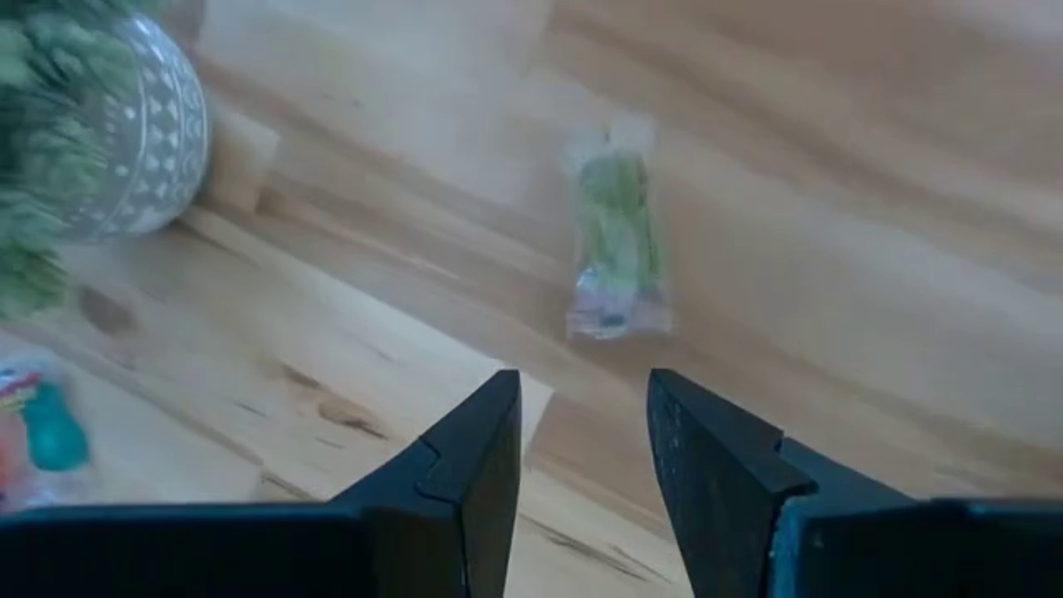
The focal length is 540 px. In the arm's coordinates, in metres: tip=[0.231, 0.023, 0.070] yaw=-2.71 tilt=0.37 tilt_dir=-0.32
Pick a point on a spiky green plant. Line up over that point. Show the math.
Spiky green plant: at (68, 63)
Where the gripper would land: (640, 326)
Gap right in the picture ≈ -0.140 m
Gap up in the picture ≈ 0.077 m
Picture right, in the arm's axes = (cos(yaw), sin(yaw)) = (cos(-2.71), sin(-2.71)) = (-0.908, -0.418)
Picture up, in the arm's axes = (-sin(yaw), cos(yaw)) = (0.418, -0.908)
Move = gap right × picture right + gap up × picture up = -0.140 × (-0.908, -0.418) + 0.077 × (0.418, -0.908) = (0.159, -0.011) m
New position = tip + move = (0.231, 0.023) + (0.159, -0.011) = (0.390, 0.012) m
Distance to move = √(0.159² + (-0.011)²) = 0.159 m
Lined up before the move (within 0.02 m)? 0.159 ≥ 0.02, so no
